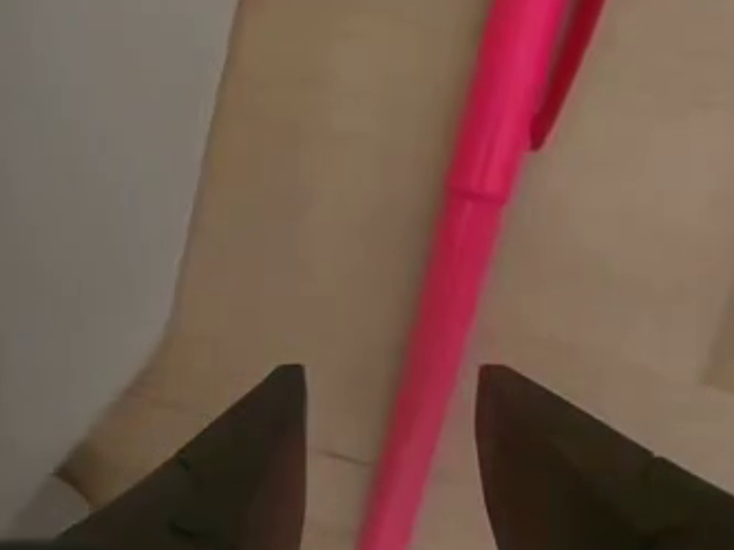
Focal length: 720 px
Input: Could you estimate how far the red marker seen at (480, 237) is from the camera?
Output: 4.8 inches
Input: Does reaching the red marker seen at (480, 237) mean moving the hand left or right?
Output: Right
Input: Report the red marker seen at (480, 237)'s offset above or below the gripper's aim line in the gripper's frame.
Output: Up by 0.7 inches
